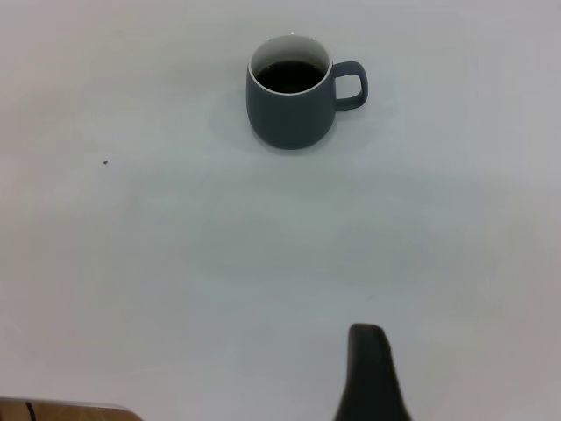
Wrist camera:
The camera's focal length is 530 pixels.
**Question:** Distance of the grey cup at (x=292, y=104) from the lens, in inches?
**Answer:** 20.3 in

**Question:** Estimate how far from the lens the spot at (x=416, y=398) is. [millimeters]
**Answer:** 449 mm

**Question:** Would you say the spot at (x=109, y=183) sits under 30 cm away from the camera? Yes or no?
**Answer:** no

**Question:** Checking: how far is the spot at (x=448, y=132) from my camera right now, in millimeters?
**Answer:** 589 mm

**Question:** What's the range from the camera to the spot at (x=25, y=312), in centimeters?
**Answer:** 49.1 cm

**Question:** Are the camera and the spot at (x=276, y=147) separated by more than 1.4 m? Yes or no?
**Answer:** no

